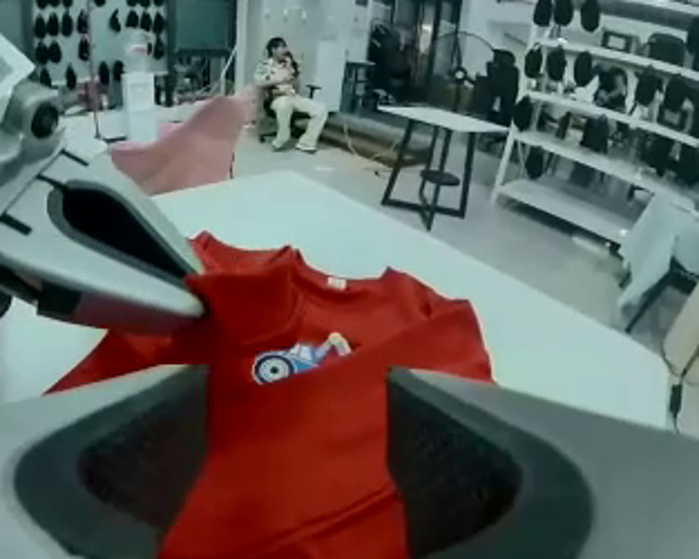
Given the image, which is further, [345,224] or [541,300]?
[345,224]

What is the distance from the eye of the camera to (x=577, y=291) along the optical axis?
6.586 feet

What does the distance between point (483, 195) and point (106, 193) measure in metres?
3.336

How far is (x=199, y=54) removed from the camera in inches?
133.62

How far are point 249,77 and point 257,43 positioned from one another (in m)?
0.486

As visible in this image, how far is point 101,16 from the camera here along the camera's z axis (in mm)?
2352

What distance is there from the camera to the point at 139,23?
2679mm

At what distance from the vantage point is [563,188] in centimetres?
296.9

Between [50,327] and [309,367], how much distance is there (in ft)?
0.964

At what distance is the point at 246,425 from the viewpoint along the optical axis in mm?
255

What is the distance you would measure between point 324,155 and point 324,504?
3.638 m

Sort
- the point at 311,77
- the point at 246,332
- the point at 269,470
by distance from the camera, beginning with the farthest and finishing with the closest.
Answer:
the point at 311,77 → the point at 269,470 → the point at 246,332

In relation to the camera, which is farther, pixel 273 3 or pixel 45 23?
pixel 273 3

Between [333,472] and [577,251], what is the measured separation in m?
2.819

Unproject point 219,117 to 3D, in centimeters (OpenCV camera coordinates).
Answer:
(-61.3, -76.7, 140.0)

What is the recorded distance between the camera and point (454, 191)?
313.1 centimetres

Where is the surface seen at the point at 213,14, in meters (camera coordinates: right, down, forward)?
(-1.671, -3.354, 3.204)

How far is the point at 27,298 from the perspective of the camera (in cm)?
10.9

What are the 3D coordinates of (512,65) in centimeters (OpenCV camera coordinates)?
(175.2, -206.0, 289.1)

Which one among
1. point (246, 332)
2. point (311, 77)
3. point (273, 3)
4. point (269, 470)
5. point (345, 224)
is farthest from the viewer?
point (311, 77)

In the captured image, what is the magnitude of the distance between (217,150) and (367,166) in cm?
208.2

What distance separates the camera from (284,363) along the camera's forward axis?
1.049 ft

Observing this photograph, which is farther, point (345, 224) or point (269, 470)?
point (345, 224)
